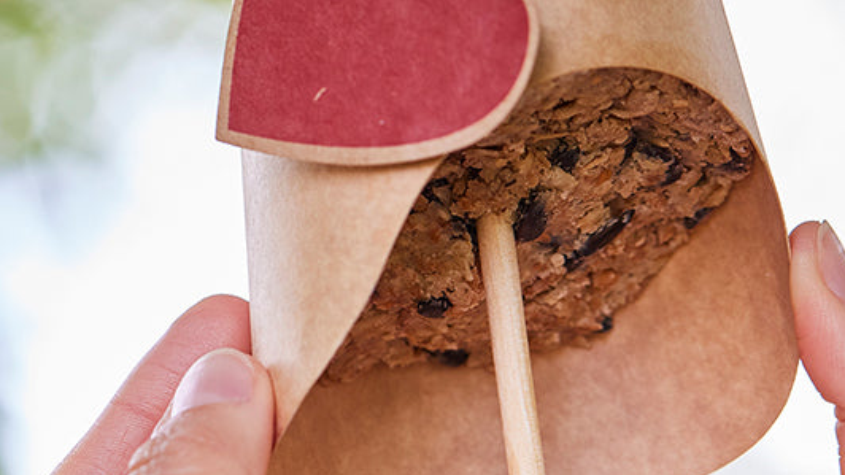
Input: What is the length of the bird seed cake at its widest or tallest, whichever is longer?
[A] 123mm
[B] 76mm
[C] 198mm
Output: [B] 76mm
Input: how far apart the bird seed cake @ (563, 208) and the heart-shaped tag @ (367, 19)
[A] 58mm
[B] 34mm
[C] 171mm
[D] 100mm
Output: [A] 58mm
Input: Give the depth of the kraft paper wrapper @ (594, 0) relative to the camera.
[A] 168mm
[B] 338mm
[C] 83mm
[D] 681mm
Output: [B] 338mm
